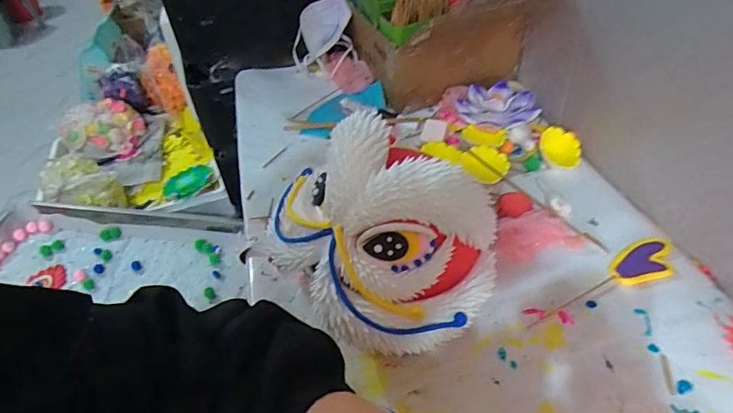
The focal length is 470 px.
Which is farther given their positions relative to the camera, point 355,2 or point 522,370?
point 355,2

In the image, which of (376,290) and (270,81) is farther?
(270,81)

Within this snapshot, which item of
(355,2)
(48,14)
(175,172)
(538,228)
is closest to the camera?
(538,228)

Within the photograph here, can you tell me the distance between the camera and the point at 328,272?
401mm

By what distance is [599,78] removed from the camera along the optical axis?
1.897 feet

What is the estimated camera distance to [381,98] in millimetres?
741

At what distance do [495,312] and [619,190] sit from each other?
24.7 cm

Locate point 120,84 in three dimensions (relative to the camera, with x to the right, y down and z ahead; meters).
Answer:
(-0.675, -0.335, 1.302)

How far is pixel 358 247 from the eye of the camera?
394mm

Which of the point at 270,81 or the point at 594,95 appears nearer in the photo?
the point at 594,95

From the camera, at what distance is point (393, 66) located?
0.67 meters

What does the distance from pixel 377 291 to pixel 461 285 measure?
8.0 centimetres

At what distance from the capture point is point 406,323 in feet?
1.26

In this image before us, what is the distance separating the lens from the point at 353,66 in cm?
78.1

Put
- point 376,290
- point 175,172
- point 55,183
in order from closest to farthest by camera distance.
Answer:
point 376,290
point 55,183
point 175,172

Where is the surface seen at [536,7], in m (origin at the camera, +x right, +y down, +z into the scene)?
(0.222, -0.260, 0.618)

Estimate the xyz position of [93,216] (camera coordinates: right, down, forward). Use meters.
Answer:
(-0.554, 0.021, 0.962)

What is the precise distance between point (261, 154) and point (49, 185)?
0.71m

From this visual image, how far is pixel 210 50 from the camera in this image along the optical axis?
0.79 metres

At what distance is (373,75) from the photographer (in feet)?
2.38

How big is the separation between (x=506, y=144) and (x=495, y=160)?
5.9 cm

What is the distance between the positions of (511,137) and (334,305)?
1.196 ft

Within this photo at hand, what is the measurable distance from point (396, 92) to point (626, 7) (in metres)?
0.32
